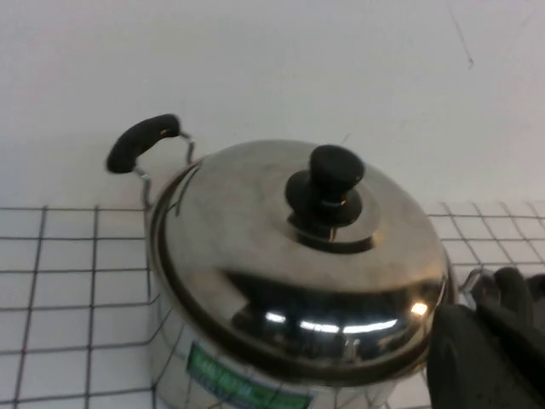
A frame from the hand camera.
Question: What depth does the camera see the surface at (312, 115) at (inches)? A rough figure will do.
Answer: 22 inches, roughly.

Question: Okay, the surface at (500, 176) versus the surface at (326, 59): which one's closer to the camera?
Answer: The surface at (326, 59) is nearer.

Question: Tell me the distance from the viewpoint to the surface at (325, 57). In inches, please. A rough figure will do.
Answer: Estimated at 20 inches.

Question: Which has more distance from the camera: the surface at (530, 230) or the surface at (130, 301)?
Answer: Probably the surface at (530, 230).

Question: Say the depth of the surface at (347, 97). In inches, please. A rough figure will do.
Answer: 22 inches or so.

